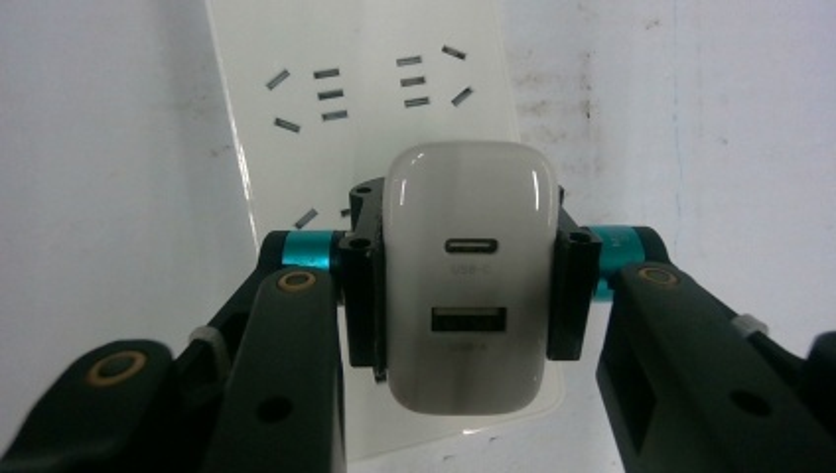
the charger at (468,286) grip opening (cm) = 3.4
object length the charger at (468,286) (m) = 0.059
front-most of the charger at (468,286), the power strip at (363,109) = charger
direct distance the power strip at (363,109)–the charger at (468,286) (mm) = 69
